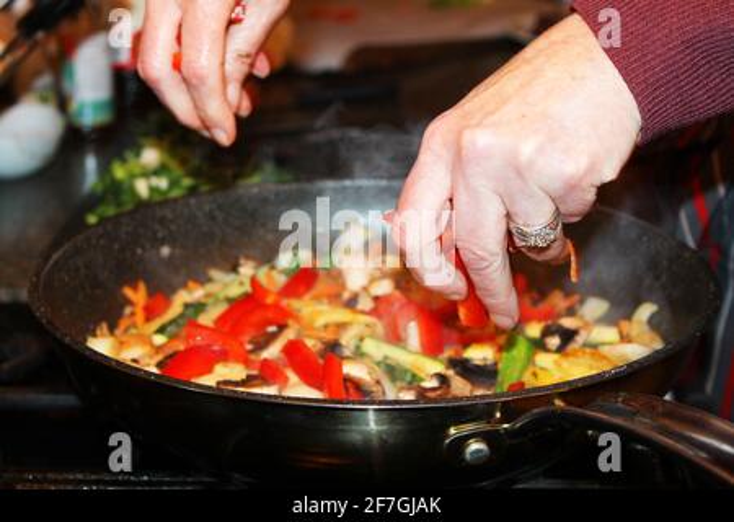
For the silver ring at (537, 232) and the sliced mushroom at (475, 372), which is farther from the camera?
The sliced mushroom.
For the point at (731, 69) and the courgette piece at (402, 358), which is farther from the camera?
The courgette piece at (402, 358).
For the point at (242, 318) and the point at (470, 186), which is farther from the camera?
The point at (242, 318).
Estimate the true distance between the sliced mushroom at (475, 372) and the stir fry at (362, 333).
Around 6.2 cm.
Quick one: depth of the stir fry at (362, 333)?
Around 69.6 cm.
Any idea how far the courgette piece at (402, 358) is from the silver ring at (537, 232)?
Around 13.2 cm.
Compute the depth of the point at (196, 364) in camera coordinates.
Around 66.0 cm.
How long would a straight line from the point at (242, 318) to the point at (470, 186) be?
Around 19.8 cm.
